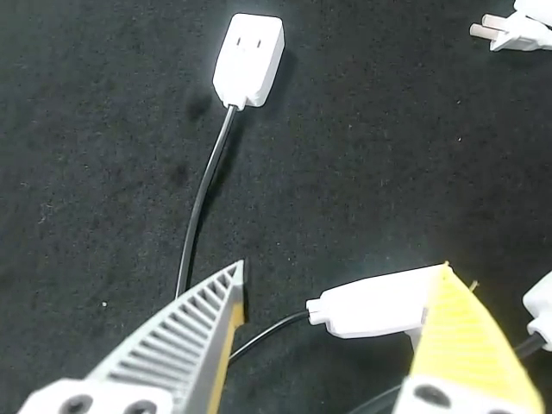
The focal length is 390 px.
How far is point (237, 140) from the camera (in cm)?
21.1
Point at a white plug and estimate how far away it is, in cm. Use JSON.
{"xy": [252, 49], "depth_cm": 21.2}
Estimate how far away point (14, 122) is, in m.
0.23
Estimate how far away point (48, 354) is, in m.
0.18
